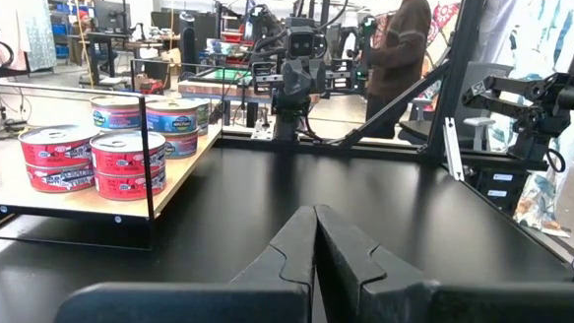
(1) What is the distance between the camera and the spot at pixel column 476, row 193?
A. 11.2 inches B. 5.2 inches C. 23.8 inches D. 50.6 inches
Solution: C
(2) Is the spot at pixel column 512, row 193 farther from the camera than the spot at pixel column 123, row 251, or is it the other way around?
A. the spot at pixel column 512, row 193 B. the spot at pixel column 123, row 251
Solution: A
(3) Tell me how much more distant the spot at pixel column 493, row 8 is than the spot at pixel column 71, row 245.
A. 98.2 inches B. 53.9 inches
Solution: A
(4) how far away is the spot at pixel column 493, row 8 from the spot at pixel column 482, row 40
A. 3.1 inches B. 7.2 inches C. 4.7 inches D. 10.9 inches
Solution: D
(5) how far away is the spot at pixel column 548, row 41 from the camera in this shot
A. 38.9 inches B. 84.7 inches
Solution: B
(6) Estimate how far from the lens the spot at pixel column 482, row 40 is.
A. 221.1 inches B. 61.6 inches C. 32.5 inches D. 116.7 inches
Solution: D
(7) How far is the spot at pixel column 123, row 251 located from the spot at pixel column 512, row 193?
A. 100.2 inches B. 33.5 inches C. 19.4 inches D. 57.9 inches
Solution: B
